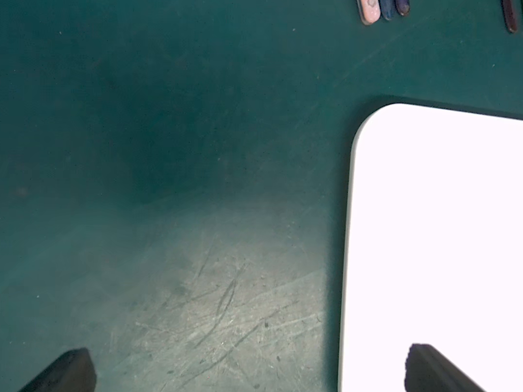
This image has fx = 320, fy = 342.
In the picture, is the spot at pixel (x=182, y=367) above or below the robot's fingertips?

Below

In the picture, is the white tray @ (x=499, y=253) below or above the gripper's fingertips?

Above

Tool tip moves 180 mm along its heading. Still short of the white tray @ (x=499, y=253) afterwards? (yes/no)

No

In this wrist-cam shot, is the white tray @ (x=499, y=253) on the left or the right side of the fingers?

Right

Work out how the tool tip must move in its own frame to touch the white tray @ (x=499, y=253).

203 mm to the right, 93 mm down, 142 mm forward

